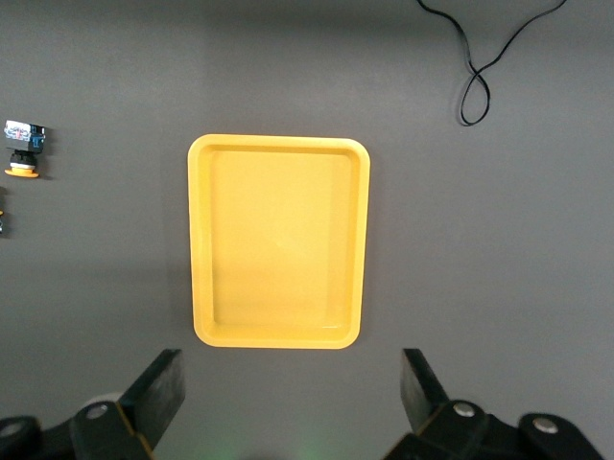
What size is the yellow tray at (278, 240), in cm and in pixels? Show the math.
Real span: about 33.7 cm
Edge pixels: (274, 348), (279, 136)
Span in pixels = sqrt((279 - 274)^2 + (348 - 136)^2) = 212 px
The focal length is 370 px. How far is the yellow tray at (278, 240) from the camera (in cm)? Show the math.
Depth = focal length * real span / span in pixels = 370 * 33.7 / 212 = 58.8 cm
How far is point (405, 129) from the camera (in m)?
0.563
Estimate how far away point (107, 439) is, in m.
0.091
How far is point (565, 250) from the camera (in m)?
0.606
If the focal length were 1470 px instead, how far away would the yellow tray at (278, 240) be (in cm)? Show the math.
Depth = focal length * real span / span in pixels = 1470 * 33.7 / 212 = 233.7 cm
